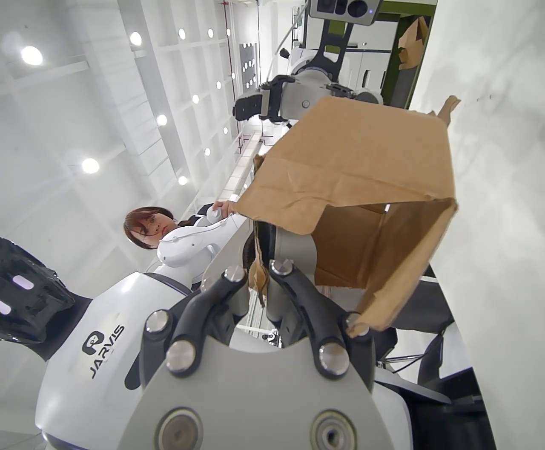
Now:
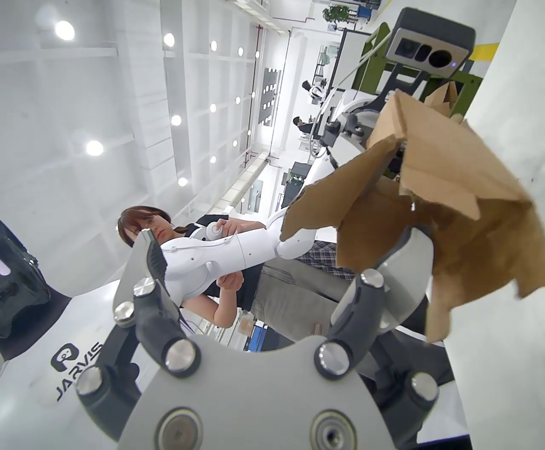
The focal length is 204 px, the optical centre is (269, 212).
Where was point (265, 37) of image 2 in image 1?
[232, 12]
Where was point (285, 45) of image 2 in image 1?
[255, 15]
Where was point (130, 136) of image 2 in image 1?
[122, 146]
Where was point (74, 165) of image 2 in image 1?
[76, 186]
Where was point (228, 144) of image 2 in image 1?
[218, 133]
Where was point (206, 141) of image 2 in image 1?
[196, 135]
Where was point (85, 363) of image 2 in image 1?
[110, 343]
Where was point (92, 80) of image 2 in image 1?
[71, 99]
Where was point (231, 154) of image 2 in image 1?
[224, 142]
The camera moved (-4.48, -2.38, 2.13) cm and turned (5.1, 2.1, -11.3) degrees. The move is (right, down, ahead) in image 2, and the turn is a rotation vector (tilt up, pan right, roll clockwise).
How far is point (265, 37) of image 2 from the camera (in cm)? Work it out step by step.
Match in image 1: (232, 12)
Lens distortion: too large to triangulate
Depth: about 521.9 cm
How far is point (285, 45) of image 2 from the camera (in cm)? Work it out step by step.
Match in image 1: (255, 15)
Lens distortion: too large to triangulate
Depth: about 504.5 cm
